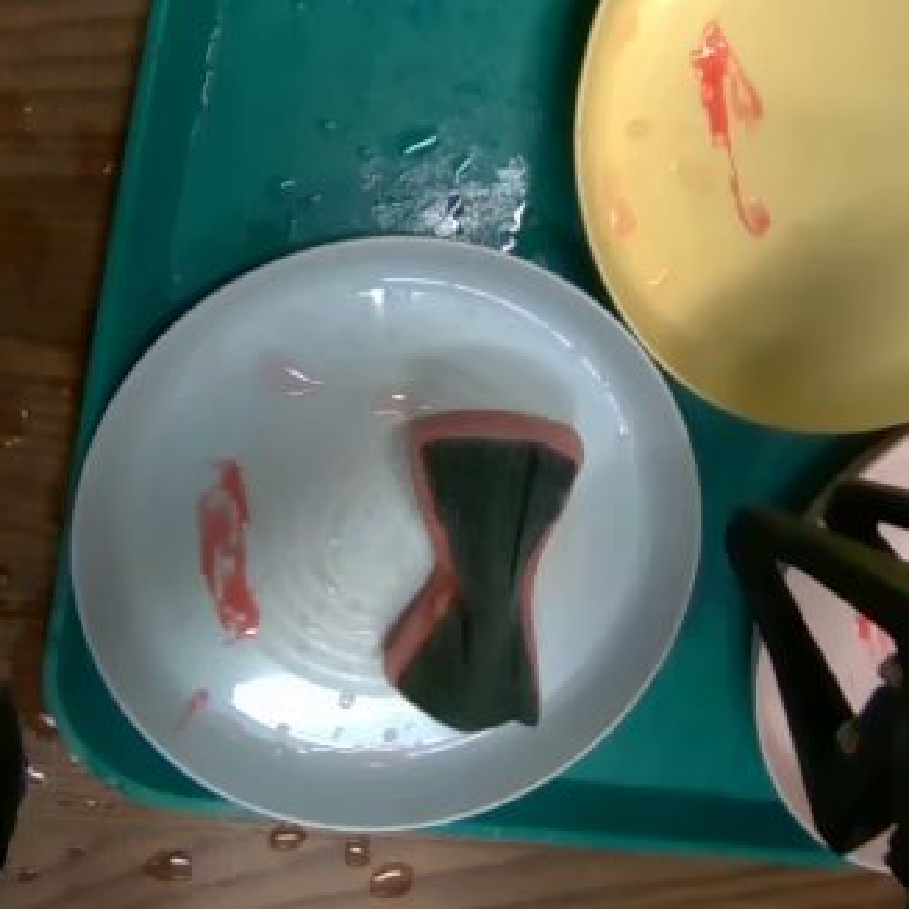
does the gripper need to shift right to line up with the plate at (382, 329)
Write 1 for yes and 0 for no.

0

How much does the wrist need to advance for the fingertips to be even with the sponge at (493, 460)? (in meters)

0.153

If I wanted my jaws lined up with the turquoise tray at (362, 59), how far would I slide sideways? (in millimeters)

left 28

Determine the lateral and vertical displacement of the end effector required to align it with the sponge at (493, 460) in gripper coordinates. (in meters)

right 0.009, then down 0.053

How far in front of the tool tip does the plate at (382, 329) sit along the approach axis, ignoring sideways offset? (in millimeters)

179

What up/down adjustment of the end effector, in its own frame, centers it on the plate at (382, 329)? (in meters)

down 0.023

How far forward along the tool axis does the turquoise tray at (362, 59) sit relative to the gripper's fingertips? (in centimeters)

20.0

